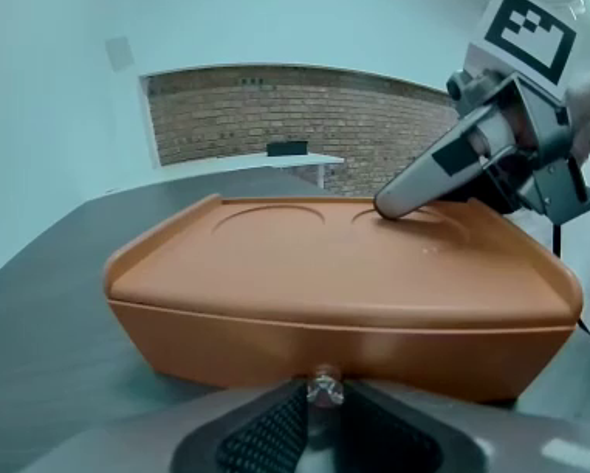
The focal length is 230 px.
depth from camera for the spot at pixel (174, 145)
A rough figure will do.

1598 millimeters

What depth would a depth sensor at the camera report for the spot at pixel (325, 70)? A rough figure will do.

1738 millimeters

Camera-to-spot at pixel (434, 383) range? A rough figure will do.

93 millimeters

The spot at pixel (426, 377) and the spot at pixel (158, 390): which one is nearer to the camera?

the spot at pixel (426, 377)

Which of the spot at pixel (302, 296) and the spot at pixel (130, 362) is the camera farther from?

the spot at pixel (130, 362)

